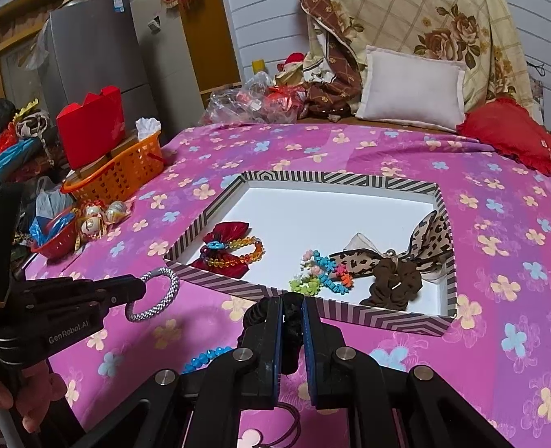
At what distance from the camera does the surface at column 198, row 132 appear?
~34.2 inches.
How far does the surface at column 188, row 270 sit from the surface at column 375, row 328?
~8.4 inches.
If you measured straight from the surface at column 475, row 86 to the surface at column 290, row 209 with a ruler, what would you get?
~37.3 inches.
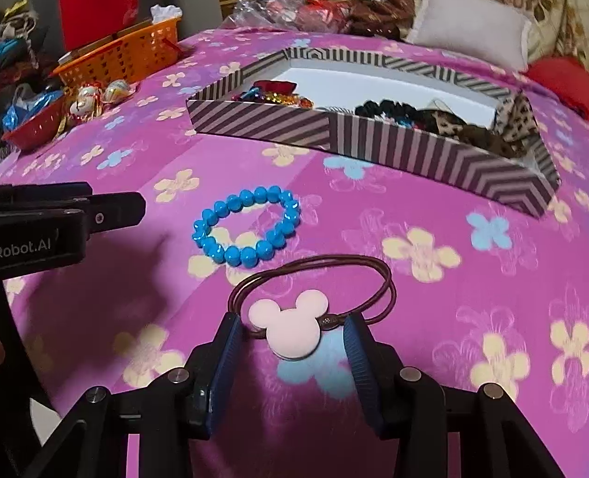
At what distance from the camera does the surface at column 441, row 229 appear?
~6.4 inches.
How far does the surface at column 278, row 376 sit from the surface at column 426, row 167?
~6.6 inches.
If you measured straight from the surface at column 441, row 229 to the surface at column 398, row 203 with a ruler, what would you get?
~1.3 inches.
